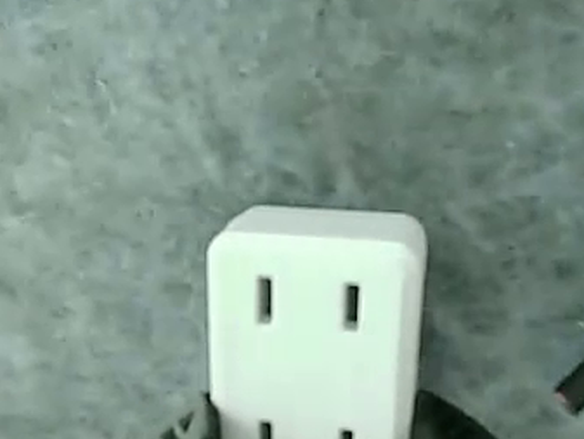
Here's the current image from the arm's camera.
Prompt: Please estimate how far the white socket block at (317, 366) lies from the surface at (333, 66).
1: 169mm
2: 45mm
3: 87mm
4: 23mm
Response: 2

Prompt: the white socket block at (317, 366) further than 77mm from cam
1: No
2: Yes
Response: 2

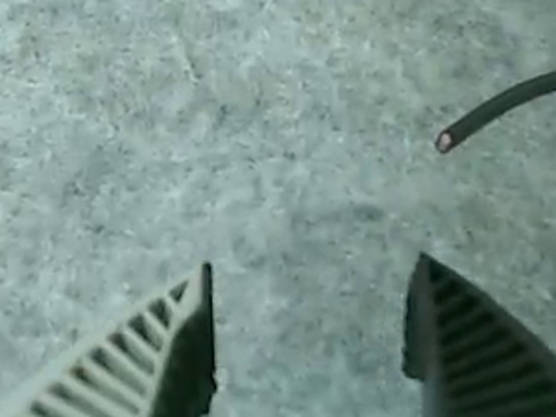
Prompt: Please estimate how far the surface at (148, 67) lies from the surface at (294, 242).
1: 14mm
2: 27mm
3: 52mm
4: 101mm
Response: 3

Prompt: the surface at (302, 200) further than 74mm from cam
1: Yes
2: No
Response: 1

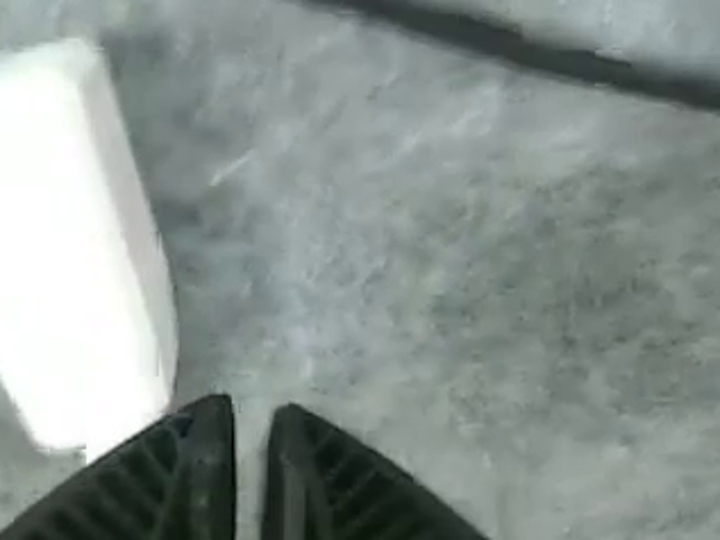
Prompt: Please estimate how far the white rectangular block at (48, 241) lies from the surface at (332, 39).
1: 49mm
2: 15mm
3: 28mm
4: 9mm
Response: 1

Prompt: the white rectangular block at (48, 241) further than 80mm from cam
1: Yes
2: No
Response: 1

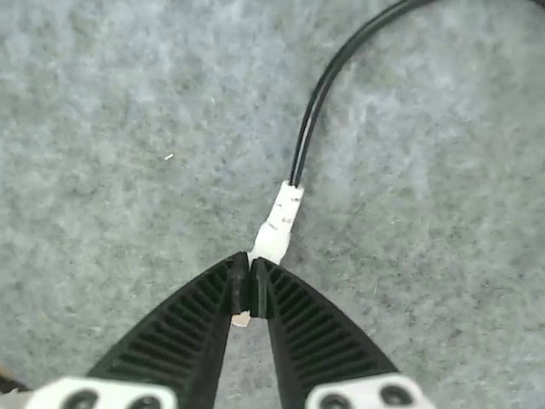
Prompt: Please estimate how far the white plug at (279, 222) lies from the surface at (299, 317).
1: 27mm
2: 40mm
3: 58mm
4: 18mm
Response: 2

Prompt: the white plug at (279, 222) further than 200mm from cam
1: Yes
2: No
Response: 2

